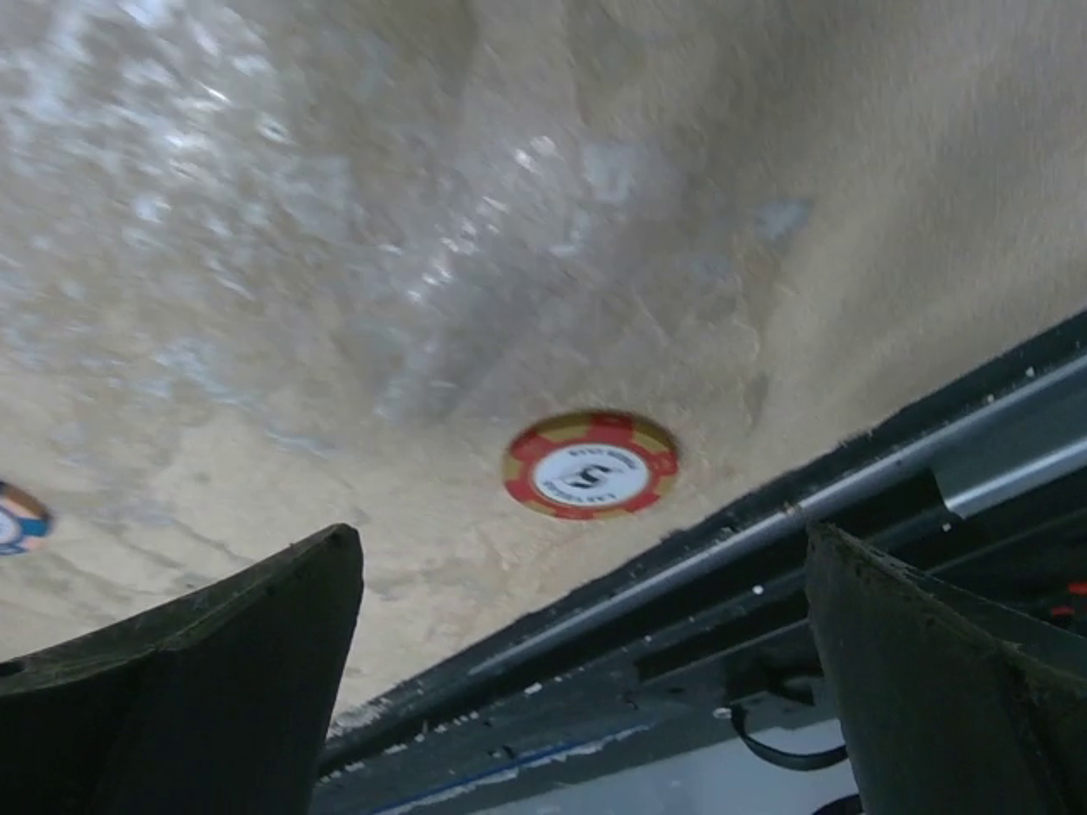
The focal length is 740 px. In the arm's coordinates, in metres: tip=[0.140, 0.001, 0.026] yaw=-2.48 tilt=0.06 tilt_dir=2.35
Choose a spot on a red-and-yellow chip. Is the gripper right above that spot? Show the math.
Red-and-yellow chip: pixel (590, 462)
Where the gripper would land: (581, 455)
Offset right in the image: about 0.002 m
Offset up in the image: about -0.004 m
Image right, in the arm's axes = (cos(yaw), sin(yaw)) = (cos(-2.48), sin(-2.48)) = (-0.789, -0.614)
Image up, in the arm's axes = (-sin(yaw), cos(yaw)) = (0.614, -0.789)
Move = offset right * image right + offset up * image up = 0.002 * (-0.789, -0.614) + (-0.004) * (0.614, -0.789) = (-0.004, 0.002) m
Goal = tip + move = (0.140, 0.001) + (-0.004, 0.002) = (0.136, 0.003) m
Length of the move = sqrt((-0.004)^2 + 0.002^2) = 0.004 m
Lined up (within 0.02 m)? 0.004 < 0.02, so yes
